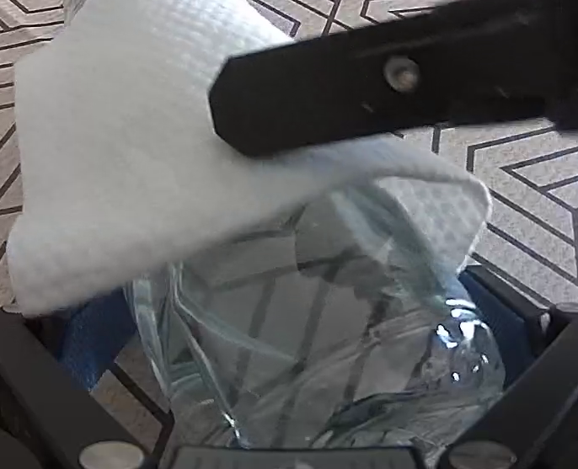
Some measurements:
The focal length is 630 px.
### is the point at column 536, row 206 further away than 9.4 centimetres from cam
Yes.

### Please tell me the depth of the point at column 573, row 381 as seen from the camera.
7.8 centimetres.

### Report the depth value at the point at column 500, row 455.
6.5 centimetres.

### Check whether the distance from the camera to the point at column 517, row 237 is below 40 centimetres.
Yes.

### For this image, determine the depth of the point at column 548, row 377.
8.0 centimetres.

